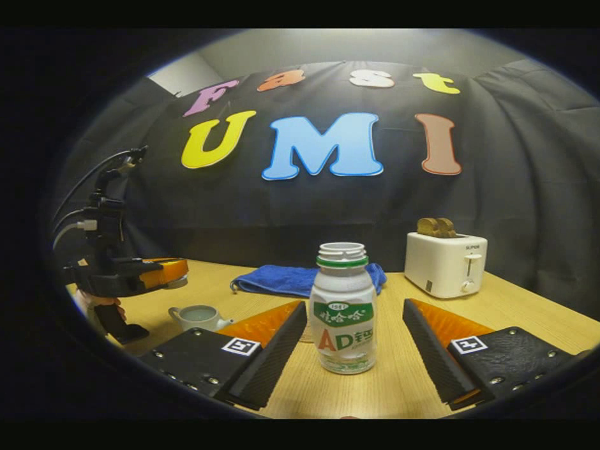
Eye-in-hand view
Question: Could you tell me how far apart the spot at column 221, row 116 and the spot at column 448, row 322 really are?
Answer: About 94.9 cm.

Question: Let me check the distance from the spot at column 432, row 122 to the spot at column 397, row 309.
Answer: Estimated: 67.7 cm.

Question: farther from camera: the spot at column 221, row 116 or the spot at column 448, row 322?
Answer: The spot at column 221, row 116, by depth.

